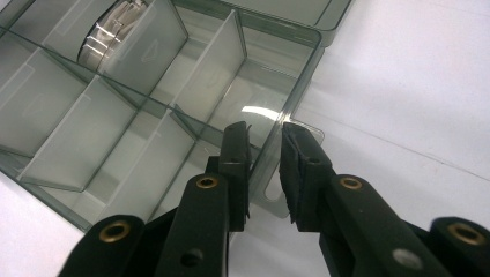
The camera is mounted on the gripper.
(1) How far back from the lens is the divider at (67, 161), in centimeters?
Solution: Depth: 13.4 cm.
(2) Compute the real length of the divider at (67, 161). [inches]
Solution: Around 2.4 in long.
